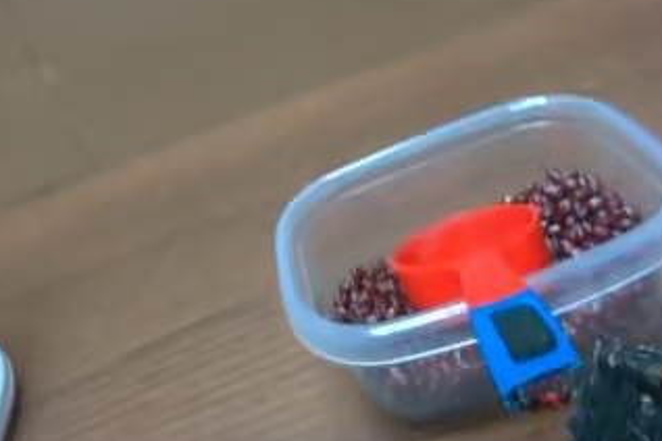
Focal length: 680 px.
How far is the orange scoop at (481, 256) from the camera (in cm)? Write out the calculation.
Physical size ~ 5.7 cm
Endpoints: (400, 277), (543, 241)
Size in pixels = sqrt((543 - 400)**2 + (277 - 241)**2) = 147 px
Distance from the camera = focal length * physical size / size in pixels = 680 * 5.7 / 147 = 26.4 cm
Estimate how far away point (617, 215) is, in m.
0.280
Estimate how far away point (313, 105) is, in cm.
57.8
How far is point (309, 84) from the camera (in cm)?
60.7
